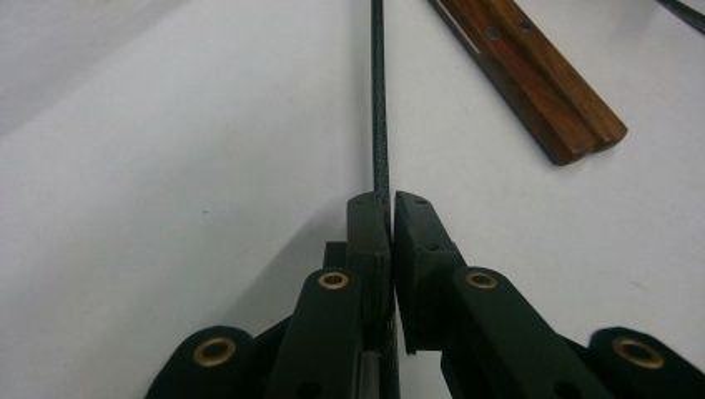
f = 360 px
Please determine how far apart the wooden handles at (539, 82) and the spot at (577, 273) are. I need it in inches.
2.9
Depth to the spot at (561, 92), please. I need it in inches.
5.6
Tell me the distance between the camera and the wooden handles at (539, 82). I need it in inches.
5.6
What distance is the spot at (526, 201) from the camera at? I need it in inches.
5.3
